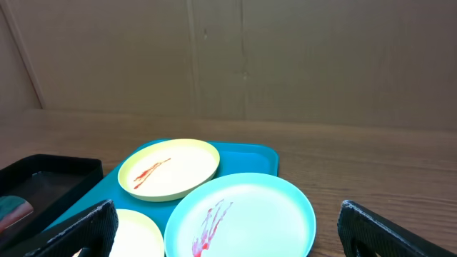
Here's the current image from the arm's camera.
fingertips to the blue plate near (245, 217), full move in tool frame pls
right by 2.5 cm, down by 17.9 cm and forward by 17.2 cm
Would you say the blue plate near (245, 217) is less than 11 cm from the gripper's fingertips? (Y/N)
N
